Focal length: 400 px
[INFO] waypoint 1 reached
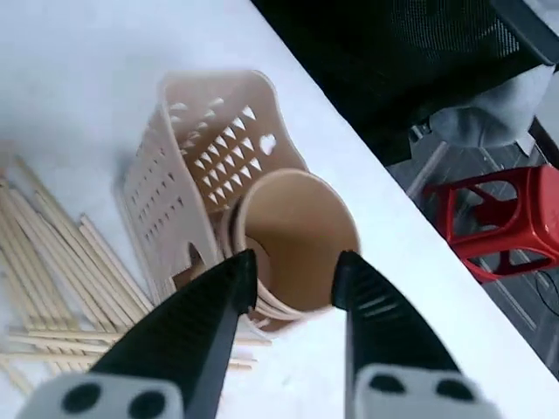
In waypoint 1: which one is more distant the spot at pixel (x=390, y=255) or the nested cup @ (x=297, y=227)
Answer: spot at pixel (x=390, y=255)
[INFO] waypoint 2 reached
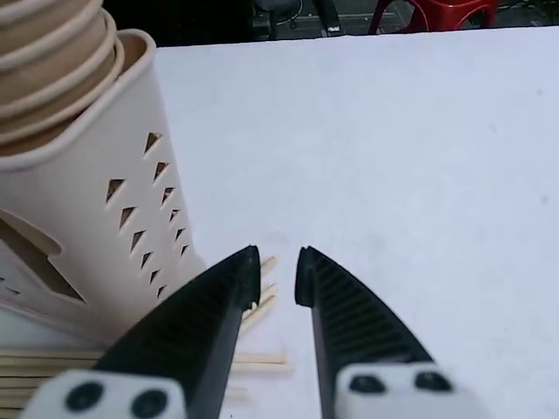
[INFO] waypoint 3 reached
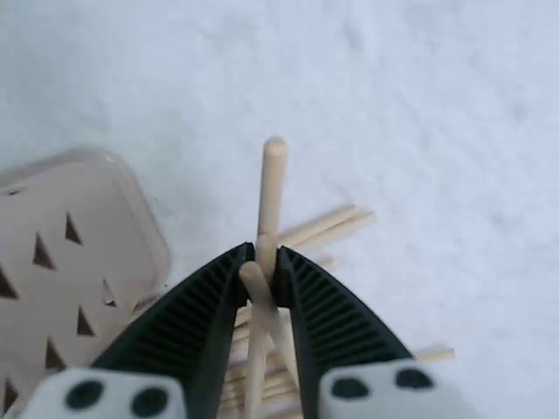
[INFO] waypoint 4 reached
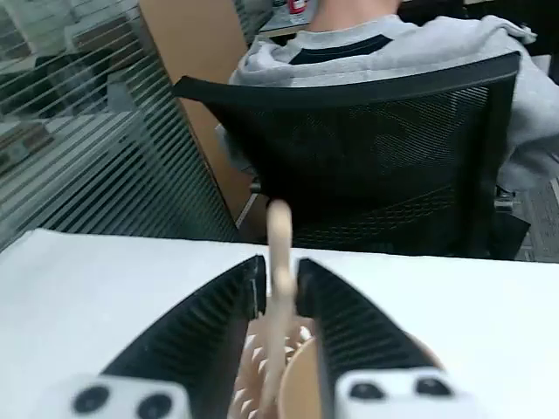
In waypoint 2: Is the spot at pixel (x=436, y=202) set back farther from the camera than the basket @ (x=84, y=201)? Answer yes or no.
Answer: yes
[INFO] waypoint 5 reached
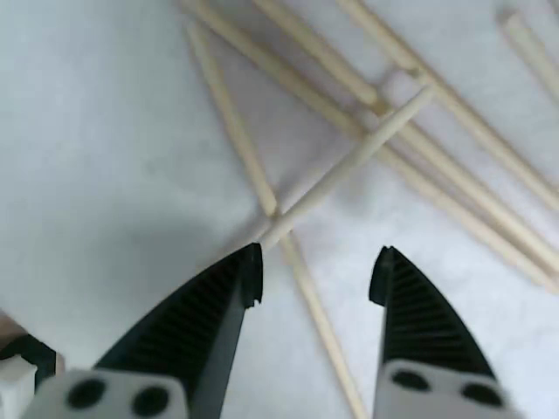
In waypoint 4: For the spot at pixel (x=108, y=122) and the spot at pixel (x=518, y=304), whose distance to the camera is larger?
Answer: spot at pixel (x=108, y=122)
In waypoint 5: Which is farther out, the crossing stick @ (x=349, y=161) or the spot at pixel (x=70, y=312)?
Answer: spot at pixel (x=70, y=312)
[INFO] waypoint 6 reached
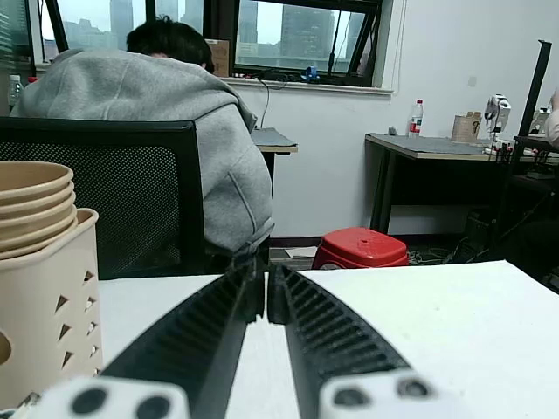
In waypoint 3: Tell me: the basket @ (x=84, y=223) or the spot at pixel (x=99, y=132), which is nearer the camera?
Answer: basket @ (x=84, y=223)
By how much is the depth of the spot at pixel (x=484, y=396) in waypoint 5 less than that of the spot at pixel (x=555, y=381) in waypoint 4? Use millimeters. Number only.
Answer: 248
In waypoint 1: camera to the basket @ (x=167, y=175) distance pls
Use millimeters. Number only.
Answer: 227
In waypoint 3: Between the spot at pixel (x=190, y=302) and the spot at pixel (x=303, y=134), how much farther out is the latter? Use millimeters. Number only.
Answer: 49
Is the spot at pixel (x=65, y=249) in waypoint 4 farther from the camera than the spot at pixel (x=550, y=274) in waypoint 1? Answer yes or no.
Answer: no
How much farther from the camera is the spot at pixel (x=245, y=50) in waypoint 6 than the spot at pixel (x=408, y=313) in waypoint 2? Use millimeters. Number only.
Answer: 1304
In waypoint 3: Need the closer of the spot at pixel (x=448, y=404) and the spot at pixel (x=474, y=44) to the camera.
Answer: spot at pixel (x=448, y=404)
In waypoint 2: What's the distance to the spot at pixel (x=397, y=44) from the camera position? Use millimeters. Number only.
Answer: 398
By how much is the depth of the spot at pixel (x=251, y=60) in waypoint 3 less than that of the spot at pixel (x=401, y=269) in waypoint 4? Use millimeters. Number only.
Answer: 294
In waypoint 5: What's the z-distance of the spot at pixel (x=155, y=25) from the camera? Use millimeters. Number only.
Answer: 134
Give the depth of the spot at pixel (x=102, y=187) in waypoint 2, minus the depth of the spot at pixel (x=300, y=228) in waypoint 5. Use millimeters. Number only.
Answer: -21
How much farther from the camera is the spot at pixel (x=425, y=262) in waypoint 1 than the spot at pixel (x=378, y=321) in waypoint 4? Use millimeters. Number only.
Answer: 376
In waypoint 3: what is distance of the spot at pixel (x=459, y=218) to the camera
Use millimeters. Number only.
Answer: 160
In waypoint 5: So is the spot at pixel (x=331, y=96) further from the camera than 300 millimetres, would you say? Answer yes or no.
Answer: no
